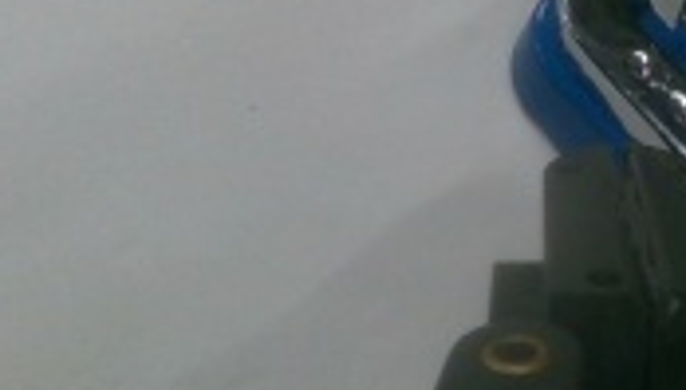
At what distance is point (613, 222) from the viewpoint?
8.1cm

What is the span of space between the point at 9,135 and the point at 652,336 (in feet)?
0.309

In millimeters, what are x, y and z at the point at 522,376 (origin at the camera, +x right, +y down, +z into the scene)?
(14, 14, 65)

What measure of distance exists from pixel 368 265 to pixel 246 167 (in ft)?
0.075

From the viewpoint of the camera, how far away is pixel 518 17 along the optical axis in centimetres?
13.2

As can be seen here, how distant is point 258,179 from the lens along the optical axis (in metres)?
0.122

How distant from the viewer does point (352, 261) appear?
115 millimetres

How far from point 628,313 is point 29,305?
77 mm

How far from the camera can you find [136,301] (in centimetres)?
11.5

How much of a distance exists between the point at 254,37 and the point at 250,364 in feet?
0.166

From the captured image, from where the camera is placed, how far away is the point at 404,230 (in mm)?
116

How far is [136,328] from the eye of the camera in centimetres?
11.4

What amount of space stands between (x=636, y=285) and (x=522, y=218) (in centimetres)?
4.3

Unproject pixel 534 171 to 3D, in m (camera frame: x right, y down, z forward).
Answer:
(0.027, -0.003, 0.119)

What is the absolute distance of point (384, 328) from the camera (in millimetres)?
110

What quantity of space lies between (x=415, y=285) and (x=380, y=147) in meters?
0.022

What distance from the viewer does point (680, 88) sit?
102 mm

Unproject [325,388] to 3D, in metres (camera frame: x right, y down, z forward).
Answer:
(-0.002, 0.023, 0.107)
